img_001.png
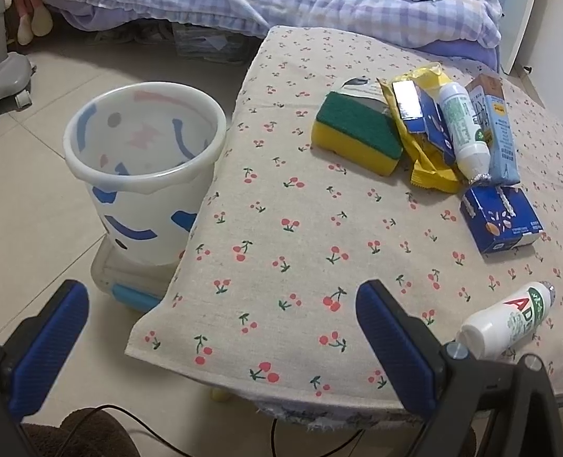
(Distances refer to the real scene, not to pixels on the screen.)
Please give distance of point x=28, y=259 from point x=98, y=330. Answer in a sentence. The vector from point x=28, y=259 to point x=98, y=330 has a length of 0.227 m.
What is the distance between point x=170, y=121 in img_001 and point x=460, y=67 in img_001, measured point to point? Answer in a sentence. Taking depth into account, point x=170, y=121 in img_001 and point x=460, y=67 in img_001 are 0.557 m apart.
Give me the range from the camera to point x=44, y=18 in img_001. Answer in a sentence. Along the camera's viewing axis, point x=44, y=18 in img_001 is 0.942 m out.
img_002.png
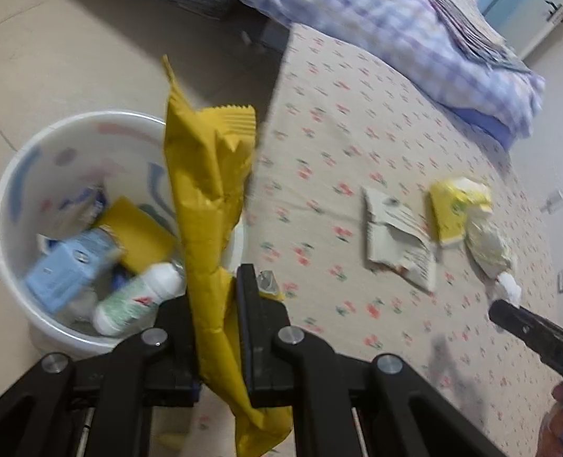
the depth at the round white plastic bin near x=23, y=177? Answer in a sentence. The round white plastic bin near x=23, y=177 lies at roughly 0.180 m from the camera.
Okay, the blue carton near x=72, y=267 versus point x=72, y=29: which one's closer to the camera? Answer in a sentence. Measured from the camera, the closer of the blue carton near x=72, y=267 and point x=72, y=29 is the blue carton near x=72, y=267.
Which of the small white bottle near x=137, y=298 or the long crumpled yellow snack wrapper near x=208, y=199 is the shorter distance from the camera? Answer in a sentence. Checking the small white bottle near x=137, y=298 against the long crumpled yellow snack wrapper near x=208, y=199, the one with less depth is the long crumpled yellow snack wrapper.
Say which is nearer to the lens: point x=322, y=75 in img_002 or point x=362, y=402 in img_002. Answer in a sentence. Comparing how far point x=322, y=75 in img_002 and point x=362, y=402 in img_002 are from the camera, the nearer is point x=362, y=402 in img_002.
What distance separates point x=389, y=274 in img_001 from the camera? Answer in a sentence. Along the camera's viewing axis, point x=389, y=274 in img_001 is 0.228 m out.
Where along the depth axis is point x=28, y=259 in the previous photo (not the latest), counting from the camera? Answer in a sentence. The depth of point x=28, y=259 in the previous photo (not the latest) is 0.498 m.
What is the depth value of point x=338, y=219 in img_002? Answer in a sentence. From where the picture was taken, point x=338, y=219 in img_002 is about 0.276 m away.
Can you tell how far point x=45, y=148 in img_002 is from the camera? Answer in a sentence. Measured from the camera, point x=45, y=148 in img_002 is 0.189 m away.
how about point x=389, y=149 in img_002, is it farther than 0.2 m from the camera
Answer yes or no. yes
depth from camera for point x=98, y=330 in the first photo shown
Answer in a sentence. The range from the camera to point x=98, y=330 in the first photo shown is 0.460 m.
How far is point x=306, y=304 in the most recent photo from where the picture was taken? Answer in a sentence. The distance between the lens and point x=306, y=304 in the most recent photo is 0.234 m.
